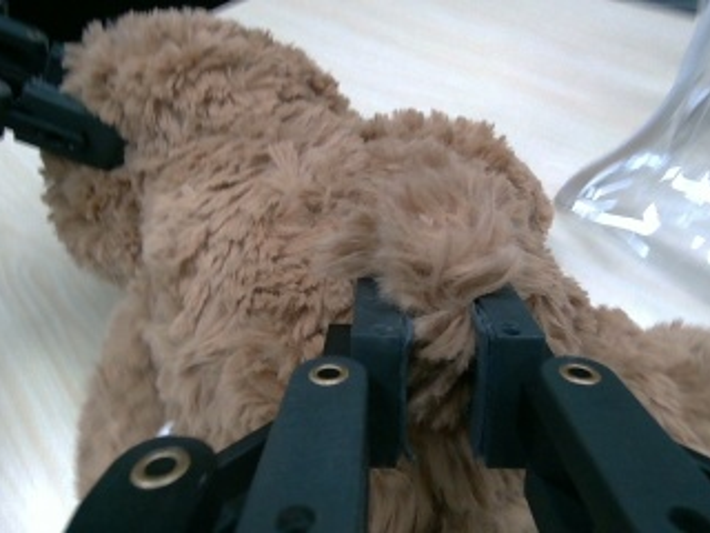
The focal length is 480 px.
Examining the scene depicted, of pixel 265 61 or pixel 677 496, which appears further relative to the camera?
pixel 265 61

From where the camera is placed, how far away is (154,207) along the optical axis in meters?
0.176

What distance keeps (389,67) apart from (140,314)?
30.6 centimetres

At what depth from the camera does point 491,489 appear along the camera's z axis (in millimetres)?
87

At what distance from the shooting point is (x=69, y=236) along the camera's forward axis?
0.228m

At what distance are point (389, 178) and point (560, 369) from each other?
0.078 metres

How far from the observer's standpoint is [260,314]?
107 millimetres

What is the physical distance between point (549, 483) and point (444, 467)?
0.078ft

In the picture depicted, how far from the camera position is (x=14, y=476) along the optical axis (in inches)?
8.66

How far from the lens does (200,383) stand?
107 mm

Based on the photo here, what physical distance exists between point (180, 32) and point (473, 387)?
0.202 meters

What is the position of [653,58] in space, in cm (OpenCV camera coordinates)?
(23.6, -16.4, 36.4)

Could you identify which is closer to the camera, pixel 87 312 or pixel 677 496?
pixel 677 496

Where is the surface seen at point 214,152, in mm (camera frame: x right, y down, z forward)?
(-50, -41, 177)

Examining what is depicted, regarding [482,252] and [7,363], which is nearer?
[482,252]

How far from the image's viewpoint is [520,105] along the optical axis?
13.58 inches

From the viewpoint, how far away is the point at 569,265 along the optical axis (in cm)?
25.2

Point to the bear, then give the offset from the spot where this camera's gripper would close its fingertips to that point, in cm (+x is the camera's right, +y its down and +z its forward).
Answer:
(282,223), offset (-3.5, -1.8, 2.2)
